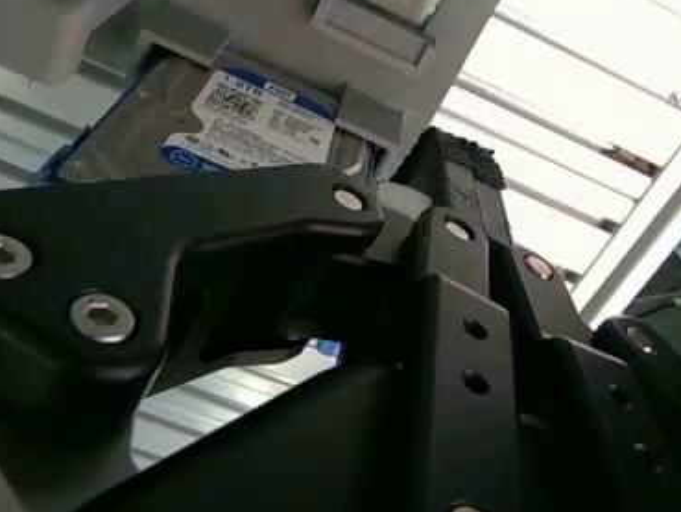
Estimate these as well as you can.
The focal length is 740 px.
distance from camera to the spot at x=218, y=69? Measure in meters. Answer in a sentence. -> The spot at x=218, y=69 lies at roughly 0.338 metres from the camera.
Find the distance between the spot at x=410, y=237 and the camera. Measure in meters. Answer in a sentence. -> In this image, the depth of the spot at x=410, y=237 is roughly 0.120 metres.
Which lies at a shorter distance from the camera: the spot at x=26, y=475 or the spot at x=242, y=61? Answer in a sentence. -> Of the spot at x=26, y=475 and the spot at x=242, y=61, the lower depth value goes to the spot at x=26, y=475.
Estimate the distance that separates the spot at x=406, y=381 and the spot at x=26, y=475. Measure in meters. Answer in a sentence. -> As the crow flies, the spot at x=406, y=381 to the spot at x=26, y=475 is 0.040 metres.
Say whether the spot at x=567, y=37 is located less than 0.8 metres from the camera that shot this. -> Yes.
